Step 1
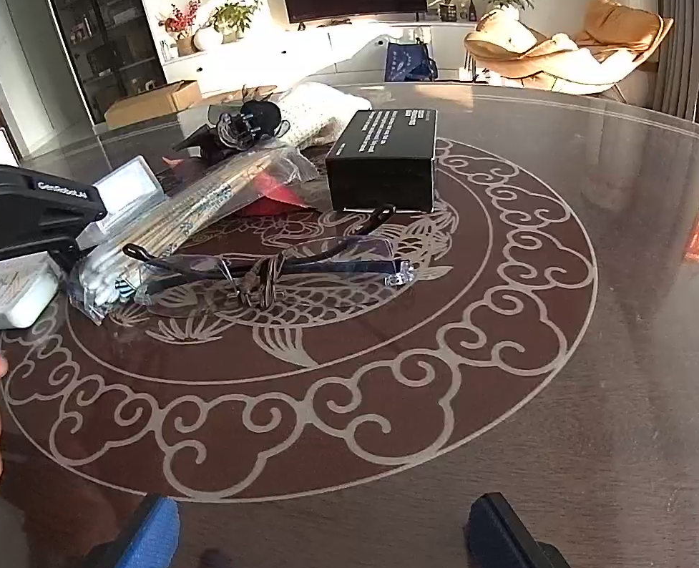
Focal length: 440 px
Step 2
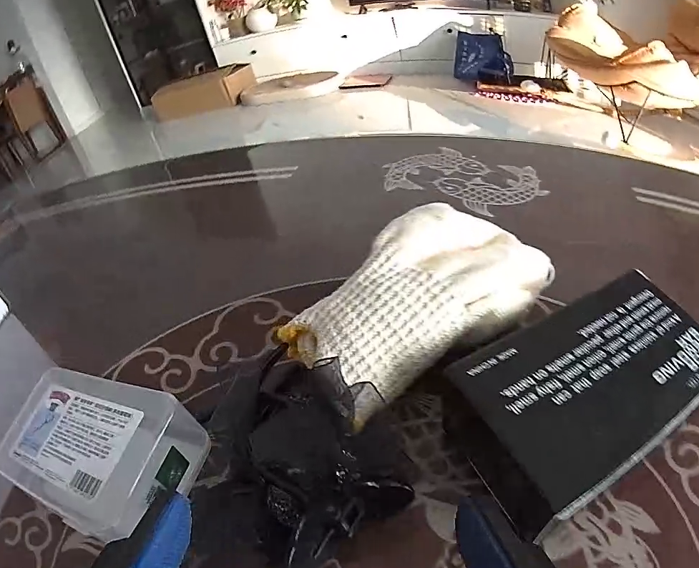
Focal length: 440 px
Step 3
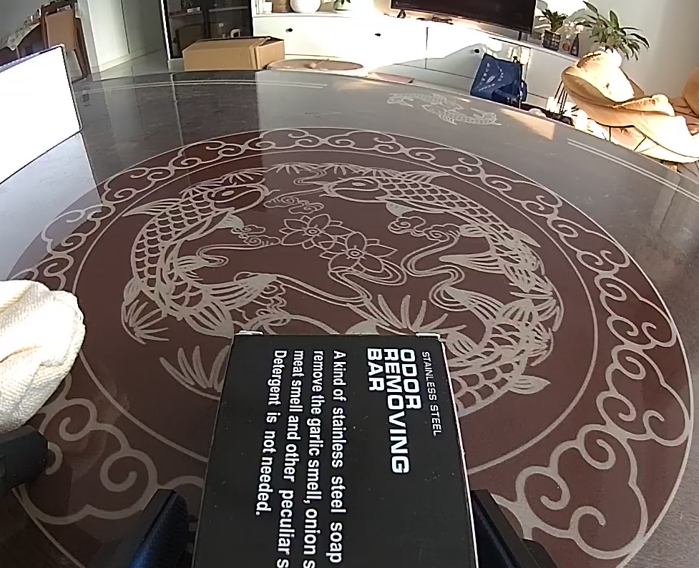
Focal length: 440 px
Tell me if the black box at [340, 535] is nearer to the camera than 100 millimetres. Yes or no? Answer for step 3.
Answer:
yes
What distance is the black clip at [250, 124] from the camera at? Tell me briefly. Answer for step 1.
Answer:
Depth: 267 millimetres.
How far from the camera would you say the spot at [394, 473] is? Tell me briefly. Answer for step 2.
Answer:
About 117 millimetres.
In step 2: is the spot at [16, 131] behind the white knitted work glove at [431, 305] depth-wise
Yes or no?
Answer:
yes
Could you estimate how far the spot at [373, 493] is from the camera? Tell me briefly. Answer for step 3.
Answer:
About 83 millimetres.
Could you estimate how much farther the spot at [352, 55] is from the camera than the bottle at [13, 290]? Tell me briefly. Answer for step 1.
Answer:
Something like 2271 millimetres.
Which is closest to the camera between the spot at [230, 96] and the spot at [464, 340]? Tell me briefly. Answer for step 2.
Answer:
Looks like the spot at [464, 340].
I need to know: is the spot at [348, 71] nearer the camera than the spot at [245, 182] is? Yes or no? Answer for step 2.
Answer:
no
